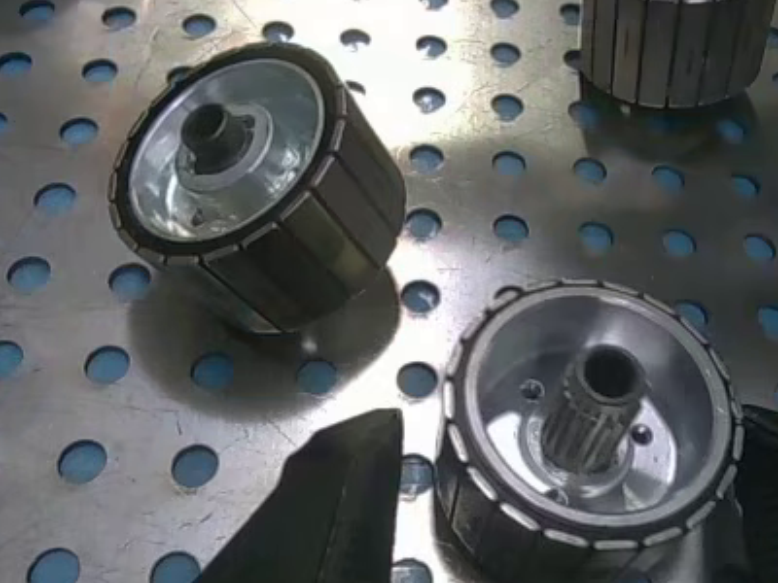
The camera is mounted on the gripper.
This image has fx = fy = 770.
Give me the width of the metal roller, please.
A) 6.8 cm B) 2.7 cm C) 4.3 cm
C) 4.3 cm
